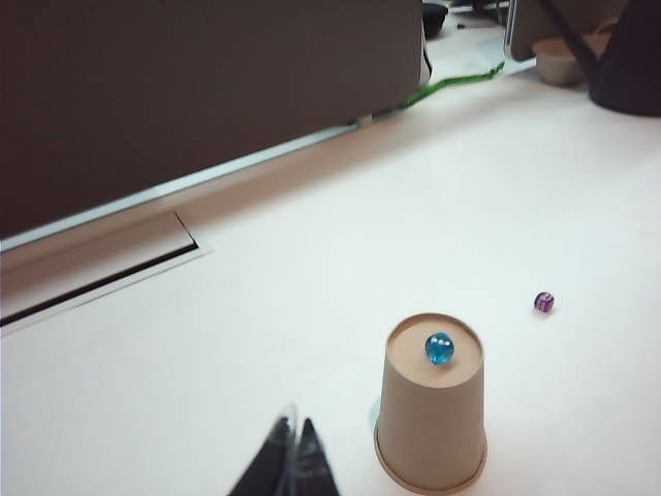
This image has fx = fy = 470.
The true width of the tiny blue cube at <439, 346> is 1.5 centimetres.
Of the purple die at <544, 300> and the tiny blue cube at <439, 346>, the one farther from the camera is the purple die.
